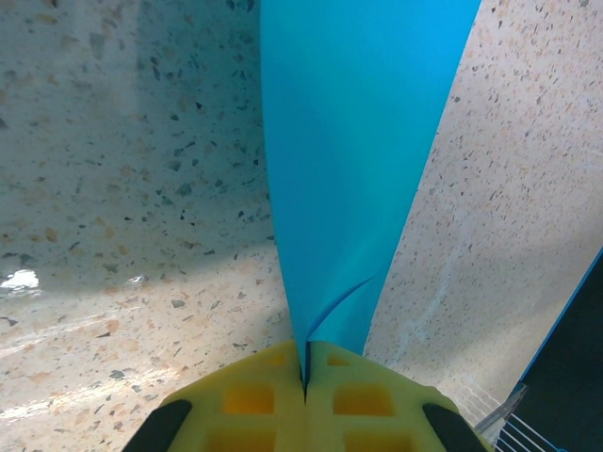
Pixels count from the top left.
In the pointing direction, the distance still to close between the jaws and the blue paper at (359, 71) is 0.04 m.
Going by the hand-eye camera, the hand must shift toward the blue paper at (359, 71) up.
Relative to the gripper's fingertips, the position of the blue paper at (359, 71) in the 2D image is higher.
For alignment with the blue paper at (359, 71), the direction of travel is right.
